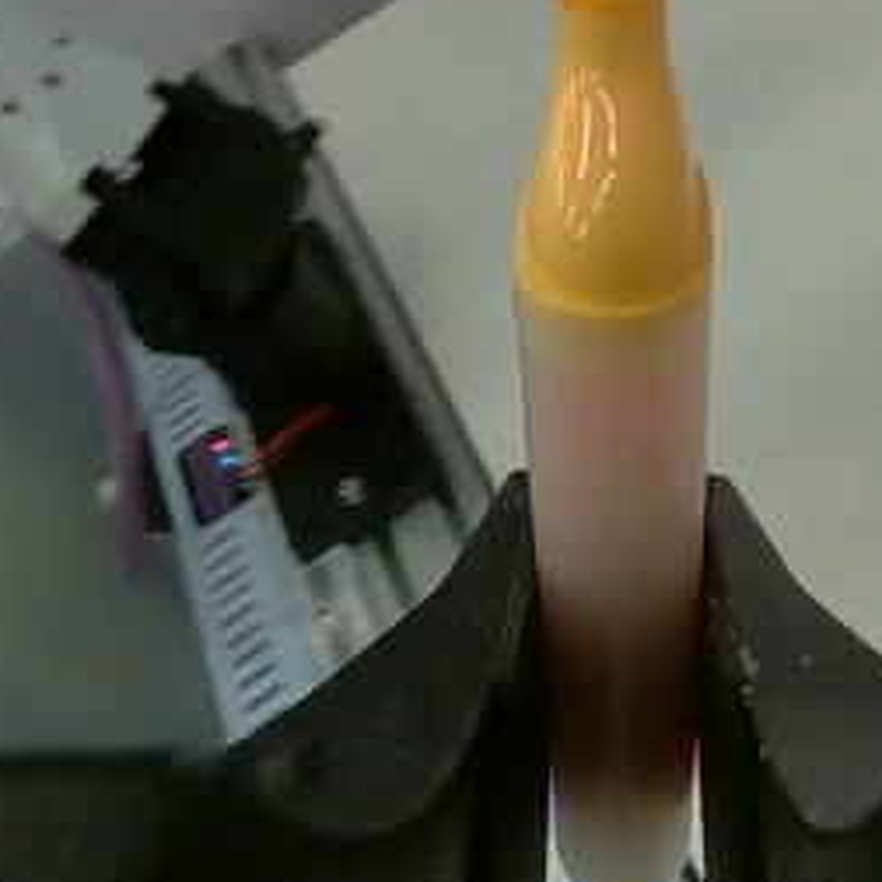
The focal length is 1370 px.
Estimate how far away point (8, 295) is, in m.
0.76
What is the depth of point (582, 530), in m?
0.11
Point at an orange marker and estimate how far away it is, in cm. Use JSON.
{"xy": [614, 232], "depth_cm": 9.0}
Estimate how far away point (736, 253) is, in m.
0.57
